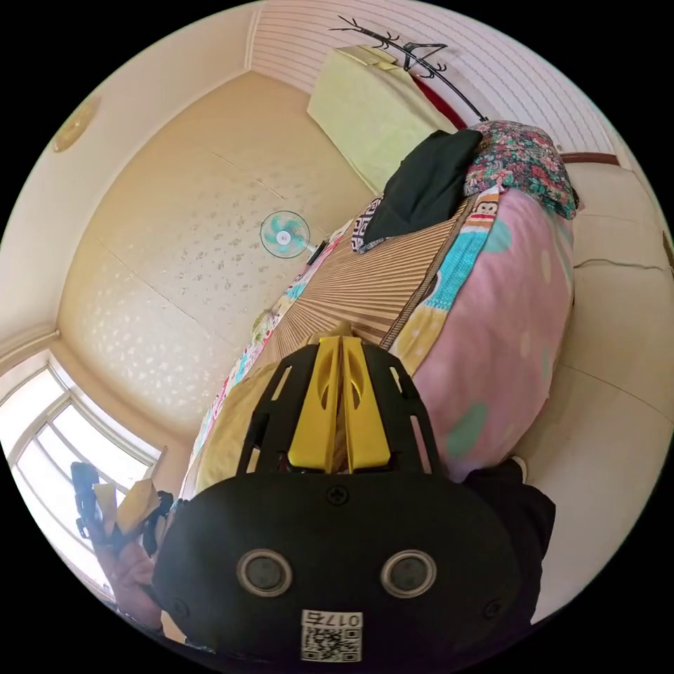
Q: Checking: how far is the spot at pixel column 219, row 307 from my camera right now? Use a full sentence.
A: The distance between the lens and the spot at pixel column 219, row 307 is 1.41 meters.
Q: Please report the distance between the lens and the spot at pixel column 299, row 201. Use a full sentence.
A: Seen from the camera, the spot at pixel column 299, row 201 lies at a depth of 1.35 meters.
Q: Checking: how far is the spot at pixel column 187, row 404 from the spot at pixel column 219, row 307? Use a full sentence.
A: The distance of the spot at pixel column 187, row 404 from the spot at pixel column 219, row 307 is about 1.00 meters.
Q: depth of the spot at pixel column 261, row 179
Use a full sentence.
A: The depth of the spot at pixel column 261, row 179 is 1.19 meters.
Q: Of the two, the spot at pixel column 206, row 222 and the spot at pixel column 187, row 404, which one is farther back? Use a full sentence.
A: Checking the spot at pixel column 206, row 222 against the spot at pixel column 187, row 404, the farther from the camera turns out to be the spot at pixel column 187, row 404.
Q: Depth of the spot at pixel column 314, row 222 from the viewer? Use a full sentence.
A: The spot at pixel column 314, row 222 sits 1.44 meters from the camera.
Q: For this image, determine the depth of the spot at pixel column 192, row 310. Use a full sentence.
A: In camera coordinates, the spot at pixel column 192, row 310 has a depth of 1.33 meters.
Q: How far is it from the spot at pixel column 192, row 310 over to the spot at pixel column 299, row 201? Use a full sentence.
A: Between the spot at pixel column 192, row 310 and the spot at pixel column 299, row 201, the distance is 1.25 meters.
